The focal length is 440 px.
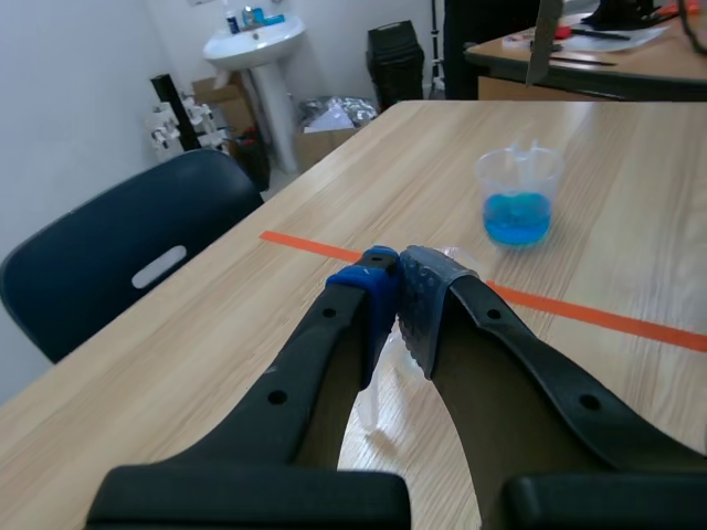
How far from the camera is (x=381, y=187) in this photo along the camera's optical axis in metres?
0.684

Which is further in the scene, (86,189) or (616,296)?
(86,189)

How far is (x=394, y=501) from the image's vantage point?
0.042m

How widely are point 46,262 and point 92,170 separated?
1493mm

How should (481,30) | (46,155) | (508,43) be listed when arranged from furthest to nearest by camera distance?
(46,155)
(481,30)
(508,43)

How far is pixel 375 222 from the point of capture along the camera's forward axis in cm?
60.5

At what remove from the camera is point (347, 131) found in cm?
237.7

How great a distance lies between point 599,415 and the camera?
0.202ft

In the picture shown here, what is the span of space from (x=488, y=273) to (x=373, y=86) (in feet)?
8.124

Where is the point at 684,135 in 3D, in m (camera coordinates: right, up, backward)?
(0.479, 0.202, -0.629)

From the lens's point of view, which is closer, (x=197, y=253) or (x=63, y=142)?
(x=197, y=253)

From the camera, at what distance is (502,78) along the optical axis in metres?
1.126

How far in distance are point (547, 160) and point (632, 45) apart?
747 millimetres

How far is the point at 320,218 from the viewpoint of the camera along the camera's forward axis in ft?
2.116

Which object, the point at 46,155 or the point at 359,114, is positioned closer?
the point at 46,155

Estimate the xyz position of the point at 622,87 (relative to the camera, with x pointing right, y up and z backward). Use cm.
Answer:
(53.5, 37.4, -86.8)

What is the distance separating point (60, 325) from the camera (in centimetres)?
59.7

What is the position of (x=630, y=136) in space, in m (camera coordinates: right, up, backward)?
(0.417, 0.209, -0.658)

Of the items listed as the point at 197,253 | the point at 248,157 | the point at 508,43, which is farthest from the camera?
the point at 248,157

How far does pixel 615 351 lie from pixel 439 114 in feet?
2.119

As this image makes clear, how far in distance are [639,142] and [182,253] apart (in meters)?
0.766

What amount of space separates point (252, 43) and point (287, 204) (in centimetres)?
188.6

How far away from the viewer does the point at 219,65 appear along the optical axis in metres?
2.161
